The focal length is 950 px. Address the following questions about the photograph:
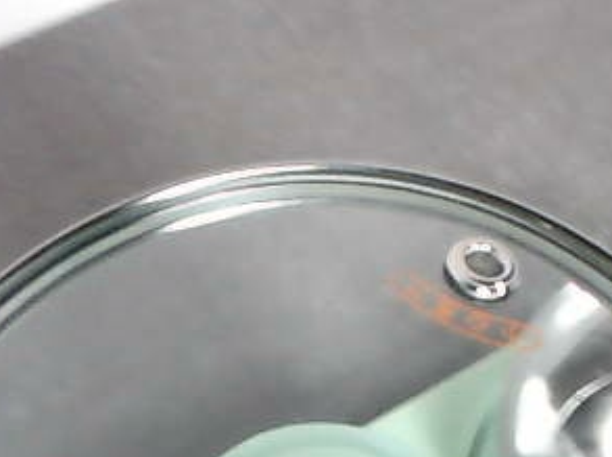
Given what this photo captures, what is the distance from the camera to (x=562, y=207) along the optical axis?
0.51 metres

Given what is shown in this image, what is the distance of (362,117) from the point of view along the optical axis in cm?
53.8

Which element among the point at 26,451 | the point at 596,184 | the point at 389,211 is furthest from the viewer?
the point at 596,184

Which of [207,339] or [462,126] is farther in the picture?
[462,126]

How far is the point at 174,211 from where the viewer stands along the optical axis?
0.569ft

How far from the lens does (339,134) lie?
53.3 cm

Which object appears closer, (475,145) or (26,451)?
(26,451)

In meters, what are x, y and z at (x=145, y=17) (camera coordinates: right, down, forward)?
(-0.094, -0.123, 0.573)

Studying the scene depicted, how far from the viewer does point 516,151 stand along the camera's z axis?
52.9cm

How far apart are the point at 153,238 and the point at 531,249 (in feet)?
0.23

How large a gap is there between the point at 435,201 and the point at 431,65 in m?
0.40

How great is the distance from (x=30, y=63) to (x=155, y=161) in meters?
0.10

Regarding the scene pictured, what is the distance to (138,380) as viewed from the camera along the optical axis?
439 millimetres

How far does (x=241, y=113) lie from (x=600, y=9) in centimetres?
22.8

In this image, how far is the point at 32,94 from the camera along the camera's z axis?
1.781 feet

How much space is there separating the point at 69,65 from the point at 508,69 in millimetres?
251

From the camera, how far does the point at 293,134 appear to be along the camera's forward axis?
532 mm

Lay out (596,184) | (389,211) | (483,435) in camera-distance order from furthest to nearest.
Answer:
(596,184)
(483,435)
(389,211)

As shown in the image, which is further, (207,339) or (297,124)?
(297,124)

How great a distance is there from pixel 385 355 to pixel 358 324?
2.1 centimetres

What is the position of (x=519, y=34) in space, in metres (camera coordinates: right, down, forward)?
(0.126, -0.114, 0.571)

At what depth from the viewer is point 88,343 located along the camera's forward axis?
449 millimetres

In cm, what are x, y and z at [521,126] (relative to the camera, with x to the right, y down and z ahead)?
(12.1, -5.7, 53.8)
